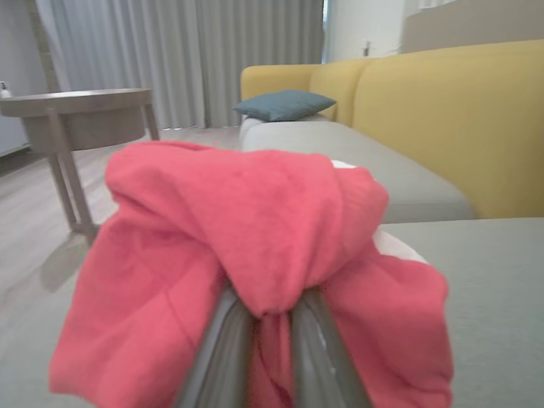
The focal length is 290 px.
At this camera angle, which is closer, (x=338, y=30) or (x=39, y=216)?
(x=39, y=216)

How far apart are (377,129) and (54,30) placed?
3752 millimetres

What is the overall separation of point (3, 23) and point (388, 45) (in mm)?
3205

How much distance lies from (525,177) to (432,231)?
0.347 metres

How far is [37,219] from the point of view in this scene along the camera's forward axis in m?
1.350

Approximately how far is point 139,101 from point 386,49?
1635 mm

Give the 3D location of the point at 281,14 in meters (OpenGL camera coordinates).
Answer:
(0.110, 2.169, -3.314)

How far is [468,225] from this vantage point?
0.460 meters

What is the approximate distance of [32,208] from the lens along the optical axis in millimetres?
1465

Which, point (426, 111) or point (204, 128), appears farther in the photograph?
point (204, 128)

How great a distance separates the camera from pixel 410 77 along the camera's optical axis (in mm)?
1037

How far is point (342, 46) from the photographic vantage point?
270.9 centimetres

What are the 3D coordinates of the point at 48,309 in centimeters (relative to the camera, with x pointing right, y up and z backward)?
(-26.7, -12.5, -32.2)

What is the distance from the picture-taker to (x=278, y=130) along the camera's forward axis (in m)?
1.361

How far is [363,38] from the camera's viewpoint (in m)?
2.235

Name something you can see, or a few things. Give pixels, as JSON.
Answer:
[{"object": "red garment", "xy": [257, 227]}]

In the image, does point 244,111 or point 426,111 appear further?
point 244,111

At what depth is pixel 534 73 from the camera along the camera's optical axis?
575mm
